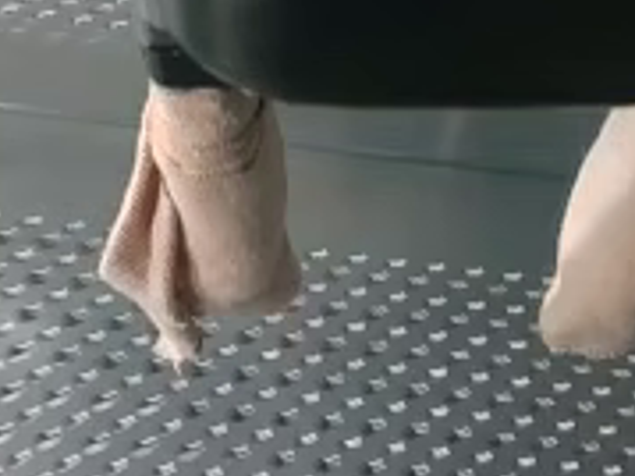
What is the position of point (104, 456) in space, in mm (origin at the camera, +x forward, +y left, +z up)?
(470, 91, -93)

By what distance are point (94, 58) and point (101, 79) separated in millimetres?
16

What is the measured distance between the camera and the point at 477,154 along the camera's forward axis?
585 millimetres

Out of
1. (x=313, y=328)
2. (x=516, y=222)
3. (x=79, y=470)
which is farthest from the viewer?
(x=516, y=222)

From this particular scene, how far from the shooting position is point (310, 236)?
1.784ft

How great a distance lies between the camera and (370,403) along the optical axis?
1.627 feet

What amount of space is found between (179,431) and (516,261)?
0.191 meters

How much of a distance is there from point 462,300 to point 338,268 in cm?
6.4

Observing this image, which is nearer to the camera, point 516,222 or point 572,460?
point 572,460

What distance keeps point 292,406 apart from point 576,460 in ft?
0.432

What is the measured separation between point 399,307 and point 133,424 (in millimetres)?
137

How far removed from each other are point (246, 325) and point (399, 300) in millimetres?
76

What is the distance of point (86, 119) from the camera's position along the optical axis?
0.571m

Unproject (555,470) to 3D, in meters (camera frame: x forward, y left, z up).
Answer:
(0.486, -0.107, -0.105)

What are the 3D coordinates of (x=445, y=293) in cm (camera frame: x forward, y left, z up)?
(53.3, -6.3, -2.7)

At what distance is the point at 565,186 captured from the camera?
22.84 inches

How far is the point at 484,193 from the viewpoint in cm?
57.1

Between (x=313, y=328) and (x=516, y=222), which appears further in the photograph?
(x=516, y=222)

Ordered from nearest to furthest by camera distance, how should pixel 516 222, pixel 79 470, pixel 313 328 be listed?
pixel 79 470 → pixel 313 328 → pixel 516 222

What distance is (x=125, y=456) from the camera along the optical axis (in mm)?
471

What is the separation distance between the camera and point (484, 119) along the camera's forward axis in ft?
1.966

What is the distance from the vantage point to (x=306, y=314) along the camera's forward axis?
20.39 inches

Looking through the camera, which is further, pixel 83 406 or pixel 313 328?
pixel 313 328
